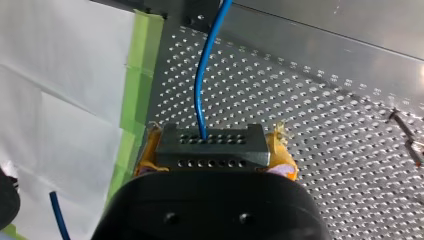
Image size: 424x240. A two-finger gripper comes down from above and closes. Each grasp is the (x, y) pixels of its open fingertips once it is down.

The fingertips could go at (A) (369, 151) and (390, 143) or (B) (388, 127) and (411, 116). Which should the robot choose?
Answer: B

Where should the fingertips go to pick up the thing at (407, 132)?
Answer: [[395, 135], [416, 124]]

